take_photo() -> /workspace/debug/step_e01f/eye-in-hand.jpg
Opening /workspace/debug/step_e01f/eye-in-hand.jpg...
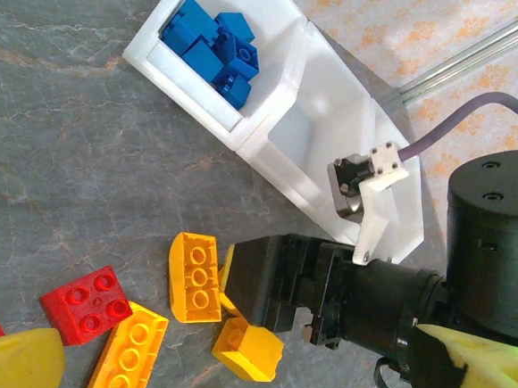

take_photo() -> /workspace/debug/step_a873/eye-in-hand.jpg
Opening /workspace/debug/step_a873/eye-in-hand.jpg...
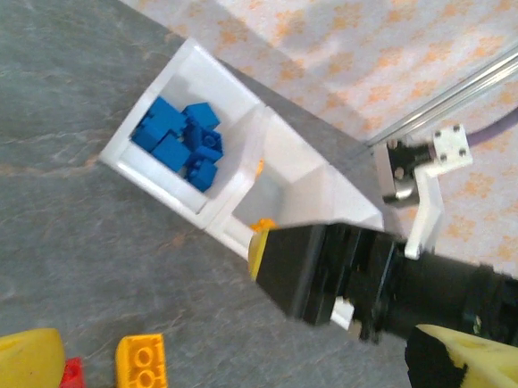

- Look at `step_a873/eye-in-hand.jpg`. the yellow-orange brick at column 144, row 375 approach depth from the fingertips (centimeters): 11.4
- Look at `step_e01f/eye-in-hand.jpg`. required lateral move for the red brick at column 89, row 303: left
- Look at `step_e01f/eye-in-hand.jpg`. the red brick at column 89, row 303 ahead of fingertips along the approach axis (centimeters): 7.6
